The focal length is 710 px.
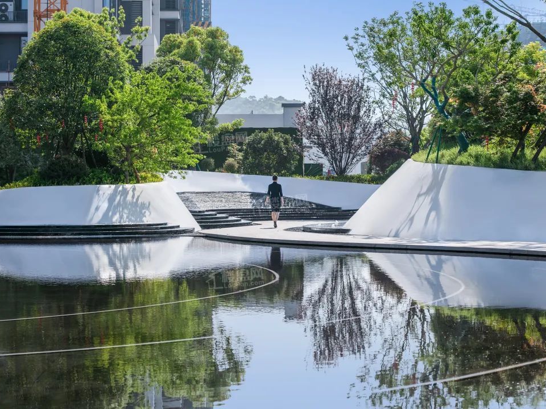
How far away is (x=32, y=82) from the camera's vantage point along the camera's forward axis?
30.0 meters

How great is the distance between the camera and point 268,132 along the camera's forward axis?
1917 inches

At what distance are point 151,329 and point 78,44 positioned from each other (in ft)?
77.1

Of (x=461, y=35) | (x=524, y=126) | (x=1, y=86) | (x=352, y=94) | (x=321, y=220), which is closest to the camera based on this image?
(x=524, y=126)

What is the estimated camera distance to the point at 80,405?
5.45 m

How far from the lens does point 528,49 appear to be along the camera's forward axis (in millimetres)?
32939

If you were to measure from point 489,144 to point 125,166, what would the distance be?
557 inches

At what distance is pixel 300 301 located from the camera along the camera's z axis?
34.7ft

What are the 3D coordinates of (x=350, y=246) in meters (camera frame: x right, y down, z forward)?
(2.17, 1.17, 19.70)

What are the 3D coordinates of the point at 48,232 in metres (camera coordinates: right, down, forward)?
(-8.11, 1.02, 25.59)

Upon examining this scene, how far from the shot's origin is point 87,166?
2982 centimetres

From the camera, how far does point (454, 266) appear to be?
14.8 metres

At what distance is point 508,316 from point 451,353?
2312mm

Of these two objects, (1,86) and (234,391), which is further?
(1,86)

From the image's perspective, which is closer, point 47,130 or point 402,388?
point 402,388

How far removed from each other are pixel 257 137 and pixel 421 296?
125ft

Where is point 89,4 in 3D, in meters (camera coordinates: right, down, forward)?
(-15.91, -17.34, 61.39)

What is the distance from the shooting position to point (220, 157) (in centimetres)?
6139

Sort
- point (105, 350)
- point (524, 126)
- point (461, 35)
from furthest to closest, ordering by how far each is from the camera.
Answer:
1. point (461, 35)
2. point (524, 126)
3. point (105, 350)

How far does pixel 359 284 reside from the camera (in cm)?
1218

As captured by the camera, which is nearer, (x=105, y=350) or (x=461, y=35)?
(x=105, y=350)

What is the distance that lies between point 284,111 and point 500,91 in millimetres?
55966

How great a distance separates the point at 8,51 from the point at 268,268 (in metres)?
55.7
